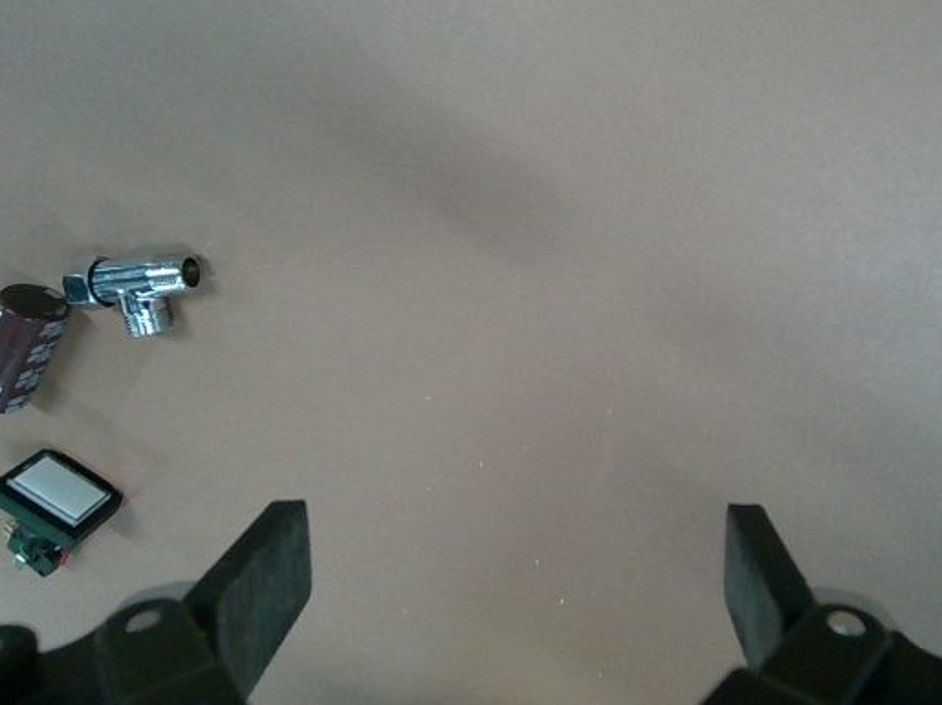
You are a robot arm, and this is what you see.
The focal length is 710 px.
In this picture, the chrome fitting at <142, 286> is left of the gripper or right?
left
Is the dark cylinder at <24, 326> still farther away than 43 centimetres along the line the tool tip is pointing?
no
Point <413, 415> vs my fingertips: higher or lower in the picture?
higher
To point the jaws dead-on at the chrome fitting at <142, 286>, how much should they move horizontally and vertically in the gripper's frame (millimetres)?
185 left; 42 up
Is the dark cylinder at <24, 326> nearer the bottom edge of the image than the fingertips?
no
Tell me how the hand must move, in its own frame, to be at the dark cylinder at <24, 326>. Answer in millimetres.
245 left; 23 up; 172 forward
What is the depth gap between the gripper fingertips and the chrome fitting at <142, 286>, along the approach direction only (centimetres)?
16.8
